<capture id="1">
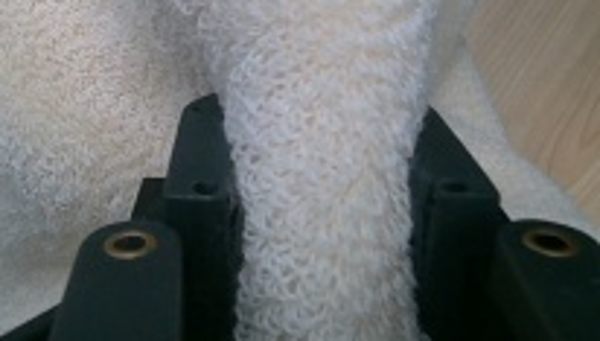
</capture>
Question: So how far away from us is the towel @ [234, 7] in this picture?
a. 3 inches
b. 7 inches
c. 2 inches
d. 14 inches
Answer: a. 3 inches

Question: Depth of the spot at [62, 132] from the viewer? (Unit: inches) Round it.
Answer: 4 inches.

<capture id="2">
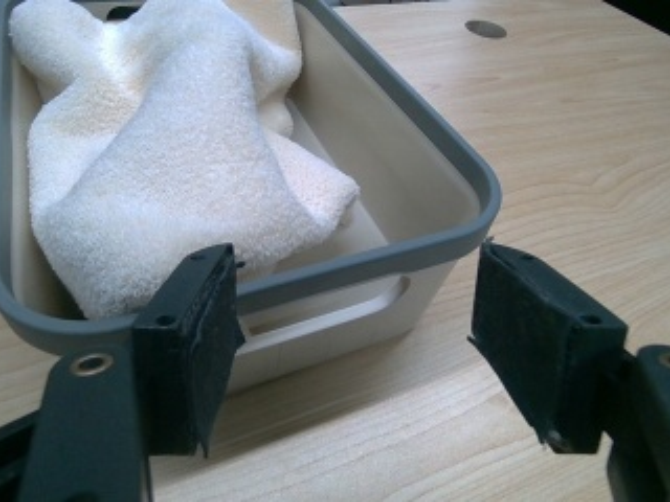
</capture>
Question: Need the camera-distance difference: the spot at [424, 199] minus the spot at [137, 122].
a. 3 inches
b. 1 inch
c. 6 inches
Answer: a. 3 inches

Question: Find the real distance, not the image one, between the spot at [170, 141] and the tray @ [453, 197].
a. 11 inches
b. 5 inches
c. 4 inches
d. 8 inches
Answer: b. 5 inches

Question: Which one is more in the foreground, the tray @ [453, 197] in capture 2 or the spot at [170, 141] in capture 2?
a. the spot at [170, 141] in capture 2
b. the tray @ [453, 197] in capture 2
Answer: a. the spot at [170, 141] in capture 2

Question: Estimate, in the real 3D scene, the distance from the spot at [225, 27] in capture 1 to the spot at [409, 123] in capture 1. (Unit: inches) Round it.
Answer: 1 inch.

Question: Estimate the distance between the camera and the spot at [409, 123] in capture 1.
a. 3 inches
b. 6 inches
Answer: a. 3 inches

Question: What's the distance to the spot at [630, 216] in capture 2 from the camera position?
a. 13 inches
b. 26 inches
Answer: a. 13 inches

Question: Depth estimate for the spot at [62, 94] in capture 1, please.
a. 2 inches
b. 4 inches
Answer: b. 4 inches

